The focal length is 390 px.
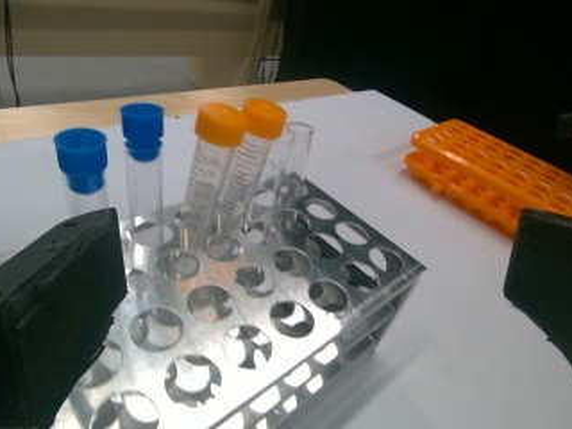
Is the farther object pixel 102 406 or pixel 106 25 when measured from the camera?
pixel 106 25

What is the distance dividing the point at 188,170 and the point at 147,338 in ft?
0.78

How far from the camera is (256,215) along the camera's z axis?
0.664 feet

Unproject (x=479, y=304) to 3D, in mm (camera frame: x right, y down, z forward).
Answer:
(150, 70, 305)

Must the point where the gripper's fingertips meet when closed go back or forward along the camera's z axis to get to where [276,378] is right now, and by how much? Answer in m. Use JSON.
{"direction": "forward", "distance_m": 0.023}

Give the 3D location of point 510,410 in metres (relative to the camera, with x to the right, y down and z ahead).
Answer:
(0.134, 0.117, 0.235)

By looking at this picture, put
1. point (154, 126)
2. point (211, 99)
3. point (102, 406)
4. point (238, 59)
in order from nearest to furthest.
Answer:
point (102, 406), point (154, 126), point (211, 99), point (238, 59)

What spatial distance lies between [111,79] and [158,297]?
2166mm

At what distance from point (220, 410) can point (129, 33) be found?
5.335 feet

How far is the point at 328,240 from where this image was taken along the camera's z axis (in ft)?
0.66

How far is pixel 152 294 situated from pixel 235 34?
1.81 m

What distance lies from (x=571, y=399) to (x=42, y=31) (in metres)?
1.60

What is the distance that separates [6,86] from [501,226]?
154.1cm

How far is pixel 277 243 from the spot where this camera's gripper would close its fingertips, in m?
0.08

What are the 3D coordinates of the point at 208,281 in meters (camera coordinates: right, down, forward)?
(-0.032, 0.028, 0.159)

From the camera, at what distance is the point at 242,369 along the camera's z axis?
13.4cm

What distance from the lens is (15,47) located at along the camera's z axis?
123.5 cm

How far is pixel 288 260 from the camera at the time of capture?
0.18 metres

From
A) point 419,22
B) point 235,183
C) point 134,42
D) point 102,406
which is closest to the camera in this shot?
point 102,406

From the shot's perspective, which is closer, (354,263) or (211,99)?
(354,263)

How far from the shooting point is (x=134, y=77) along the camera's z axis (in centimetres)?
207.0

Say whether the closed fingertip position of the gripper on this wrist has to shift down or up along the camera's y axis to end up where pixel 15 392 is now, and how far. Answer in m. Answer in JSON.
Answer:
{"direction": "down", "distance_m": 0.020}

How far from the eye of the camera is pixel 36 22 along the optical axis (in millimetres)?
1231

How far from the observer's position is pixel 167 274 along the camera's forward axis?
0.16 meters

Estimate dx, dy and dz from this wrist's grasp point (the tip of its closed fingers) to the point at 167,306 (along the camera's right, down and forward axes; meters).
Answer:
(-0.051, 0.028, 0.032)

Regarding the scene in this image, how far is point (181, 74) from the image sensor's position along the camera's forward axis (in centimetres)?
229.3
